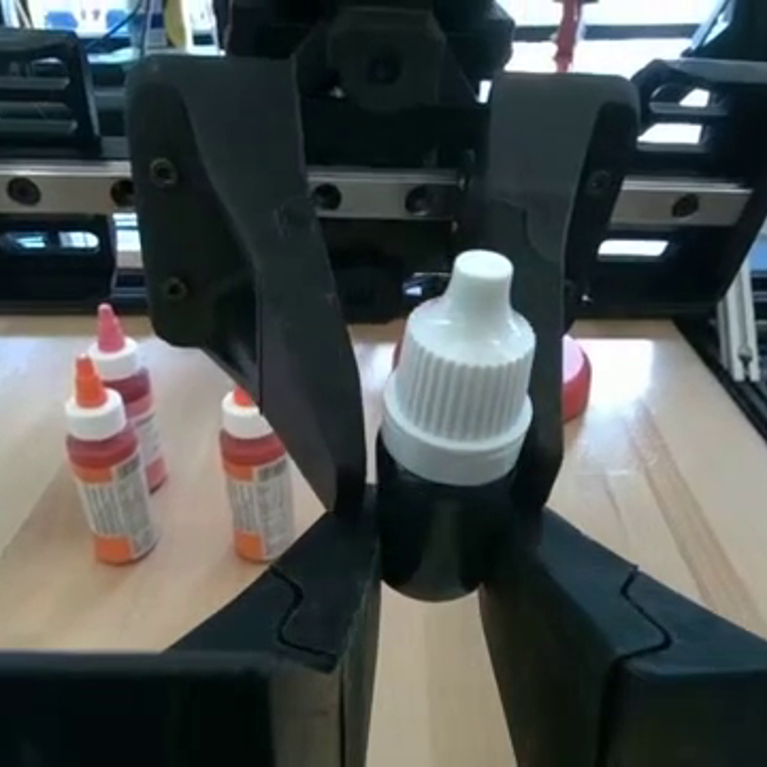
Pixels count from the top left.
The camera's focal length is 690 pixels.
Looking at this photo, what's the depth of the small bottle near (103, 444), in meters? 0.340
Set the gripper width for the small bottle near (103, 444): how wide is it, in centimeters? 3.3
